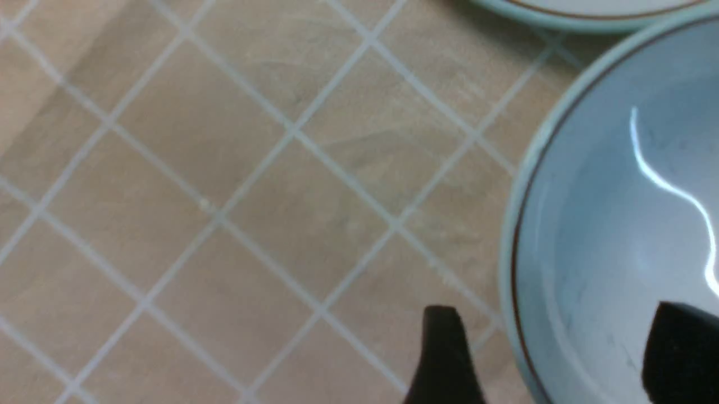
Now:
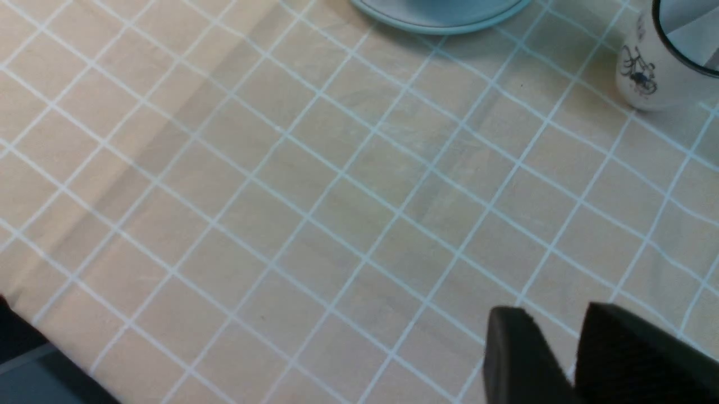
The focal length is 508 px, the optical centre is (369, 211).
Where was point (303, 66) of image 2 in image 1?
[262, 65]
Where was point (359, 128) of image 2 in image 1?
[366, 218]
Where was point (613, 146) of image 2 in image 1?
out of view
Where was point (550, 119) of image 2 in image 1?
out of view
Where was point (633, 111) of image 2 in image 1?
out of view
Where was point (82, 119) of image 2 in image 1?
out of view
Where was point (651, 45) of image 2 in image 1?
out of view
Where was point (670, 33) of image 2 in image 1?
out of view
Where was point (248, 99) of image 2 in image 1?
[148, 132]
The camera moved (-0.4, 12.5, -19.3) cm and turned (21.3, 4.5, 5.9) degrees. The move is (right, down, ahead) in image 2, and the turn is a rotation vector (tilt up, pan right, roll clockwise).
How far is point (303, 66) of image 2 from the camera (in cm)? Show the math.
Match in image 1: (262, 65)
Lens distortion: small
Without the rotation = (262, 65) rotated by (-21.3, -4.5, -5.9) degrees = (219, 270)
Shift in y = 270 - 66 = 204 px
Pixels from centre = 270 - 211 = 59 px
Depth = (focal length * move down - pixels from centre * move ahead) / shift = (508 * 12.5 - 59 * (-19.3)) / 204 = (6350 - (-1138.7)) / 204 = 7488.7 / 204 = 36.7 cm
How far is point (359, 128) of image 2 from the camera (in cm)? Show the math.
Match in image 1: (366, 218)
Lens distortion: small
Without the rotation = (366, 218) rotated by (-21.3, -4.5, -5.9) degrees = (335, 420)
Shift in y = 420 - 128 = 292 px
Pixels from centre = 420 - 211 = 209 px
Depth = (focal length * move down - pixels from centre * move ahead) / shift = (508 * 12.5 - 209 * (-19.3)) / 292 = (6350 - (-4033.7)) / 292 = 10383.7 / 292 = 35.6 cm
